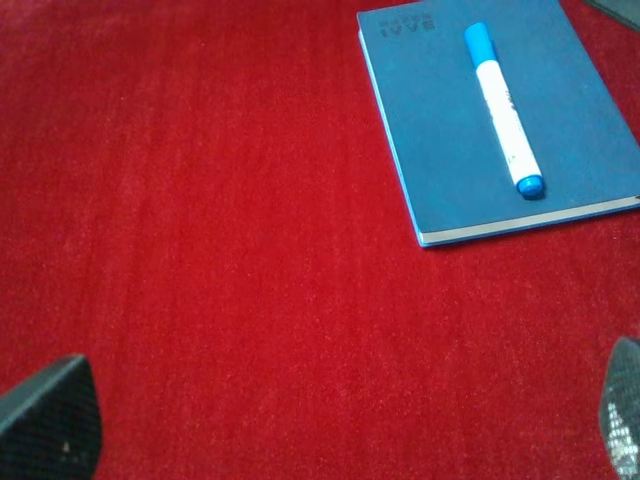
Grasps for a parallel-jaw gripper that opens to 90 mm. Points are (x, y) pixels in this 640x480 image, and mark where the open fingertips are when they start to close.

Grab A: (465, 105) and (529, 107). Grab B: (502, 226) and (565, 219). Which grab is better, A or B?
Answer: A

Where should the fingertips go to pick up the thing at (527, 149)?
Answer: [[470, 112], [525, 104]]

